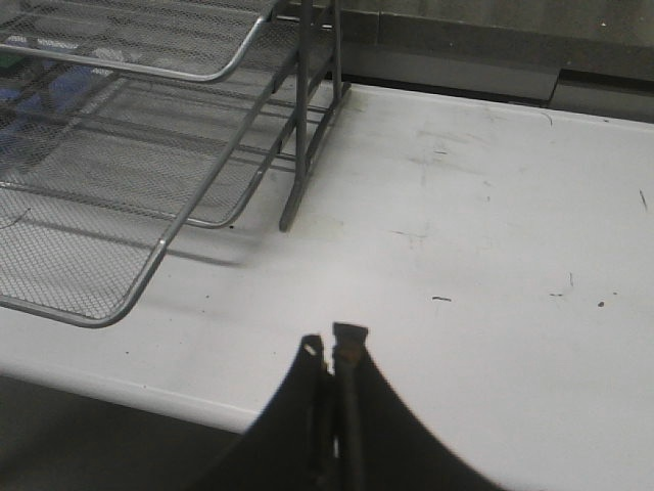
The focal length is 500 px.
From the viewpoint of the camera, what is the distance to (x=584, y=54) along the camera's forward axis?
1.902 ft

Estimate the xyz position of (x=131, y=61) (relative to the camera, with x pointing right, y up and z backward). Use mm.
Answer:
(-138, 123, -363)

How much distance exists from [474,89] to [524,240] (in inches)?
10.35

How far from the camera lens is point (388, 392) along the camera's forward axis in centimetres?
8.6

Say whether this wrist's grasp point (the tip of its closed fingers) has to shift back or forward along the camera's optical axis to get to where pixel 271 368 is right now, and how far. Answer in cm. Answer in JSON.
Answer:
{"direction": "forward", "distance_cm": 24.6}

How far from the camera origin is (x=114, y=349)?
369 millimetres

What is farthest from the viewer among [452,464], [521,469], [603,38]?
[603,38]

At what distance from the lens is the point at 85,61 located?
14.34 inches

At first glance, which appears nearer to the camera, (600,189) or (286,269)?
(286,269)

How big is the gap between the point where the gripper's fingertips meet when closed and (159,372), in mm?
276

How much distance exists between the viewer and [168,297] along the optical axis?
40.5 centimetres

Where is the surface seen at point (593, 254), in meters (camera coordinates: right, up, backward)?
(0.243, -0.018, -0.458)

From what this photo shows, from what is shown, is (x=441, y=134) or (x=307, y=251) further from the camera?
(x=441, y=134)

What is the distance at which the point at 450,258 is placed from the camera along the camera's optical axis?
0.449 meters

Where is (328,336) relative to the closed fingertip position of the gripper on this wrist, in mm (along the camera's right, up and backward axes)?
(0, -46, -267)

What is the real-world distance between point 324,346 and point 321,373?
0.011 m

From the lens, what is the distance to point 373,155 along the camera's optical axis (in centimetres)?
55.8

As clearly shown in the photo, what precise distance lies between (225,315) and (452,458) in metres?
0.342

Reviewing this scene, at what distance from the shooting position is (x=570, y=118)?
0.626m

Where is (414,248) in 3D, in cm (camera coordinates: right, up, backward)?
(8.2, -1.3, -45.6)

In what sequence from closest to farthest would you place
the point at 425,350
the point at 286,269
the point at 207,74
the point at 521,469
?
1. the point at 521,469
2. the point at 207,74
3. the point at 425,350
4. the point at 286,269

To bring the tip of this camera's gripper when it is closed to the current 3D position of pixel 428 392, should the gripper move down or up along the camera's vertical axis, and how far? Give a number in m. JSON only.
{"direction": "down", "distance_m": 0.079}

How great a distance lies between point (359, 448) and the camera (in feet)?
0.231

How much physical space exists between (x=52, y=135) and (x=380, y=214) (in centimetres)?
34.7

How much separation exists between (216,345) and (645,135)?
553 mm

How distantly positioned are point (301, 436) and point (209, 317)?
1.090 feet

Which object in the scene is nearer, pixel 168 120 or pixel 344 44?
pixel 168 120
